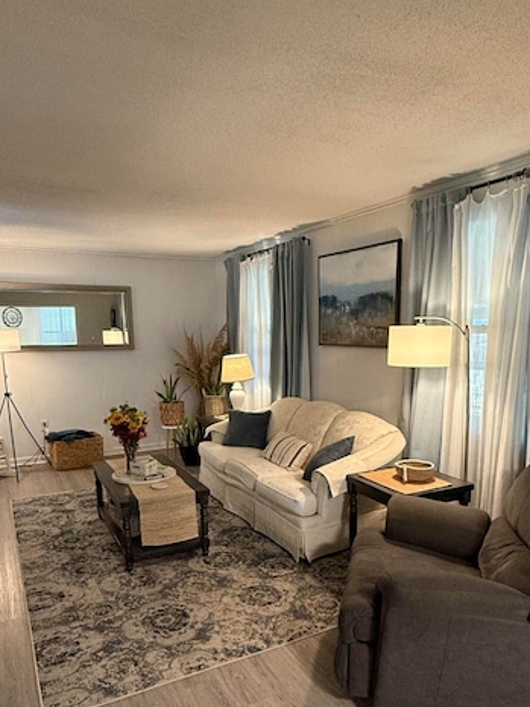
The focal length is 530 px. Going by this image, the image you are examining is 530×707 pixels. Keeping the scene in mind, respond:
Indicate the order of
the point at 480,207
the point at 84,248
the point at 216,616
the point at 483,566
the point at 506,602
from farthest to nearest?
the point at 84,248, the point at 480,207, the point at 216,616, the point at 483,566, the point at 506,602

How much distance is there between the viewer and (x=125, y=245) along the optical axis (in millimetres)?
5741

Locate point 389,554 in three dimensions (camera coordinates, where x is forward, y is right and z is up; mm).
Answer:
(2302, 577, -938)

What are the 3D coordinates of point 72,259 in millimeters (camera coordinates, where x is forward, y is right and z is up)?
(6144, -2133, 966)

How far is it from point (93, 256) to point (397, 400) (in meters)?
3.97

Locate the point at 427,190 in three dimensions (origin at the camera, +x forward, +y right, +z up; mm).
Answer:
(3677, 1070, 1016)

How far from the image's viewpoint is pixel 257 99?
2.28 meters

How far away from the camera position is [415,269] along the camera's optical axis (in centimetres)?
372

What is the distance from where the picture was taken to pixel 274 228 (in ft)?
16.4

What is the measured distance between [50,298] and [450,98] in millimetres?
4852

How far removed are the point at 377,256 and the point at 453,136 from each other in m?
1.41

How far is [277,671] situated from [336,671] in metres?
0.38

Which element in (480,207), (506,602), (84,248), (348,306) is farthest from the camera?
(84,248)

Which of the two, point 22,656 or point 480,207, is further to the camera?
point 480,207

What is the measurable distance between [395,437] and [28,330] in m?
4.28

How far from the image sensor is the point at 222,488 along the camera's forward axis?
4400mm

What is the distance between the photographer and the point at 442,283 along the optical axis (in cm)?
350

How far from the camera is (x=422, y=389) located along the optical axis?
3563 millimetres

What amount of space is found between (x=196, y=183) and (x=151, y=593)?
2.47 m

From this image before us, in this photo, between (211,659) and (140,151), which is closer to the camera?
(211,659)

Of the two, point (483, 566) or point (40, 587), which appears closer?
point (483, 566)

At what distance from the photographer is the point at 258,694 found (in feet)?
6.57

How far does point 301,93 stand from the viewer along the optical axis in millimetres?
2234
